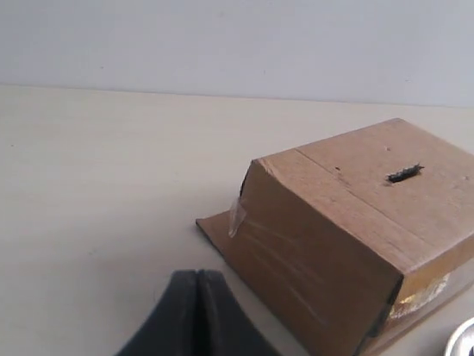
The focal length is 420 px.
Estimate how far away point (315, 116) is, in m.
0.671
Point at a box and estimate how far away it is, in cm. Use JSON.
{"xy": [350, 253], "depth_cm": 26.6}
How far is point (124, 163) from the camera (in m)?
0.504
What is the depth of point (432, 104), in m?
0.757
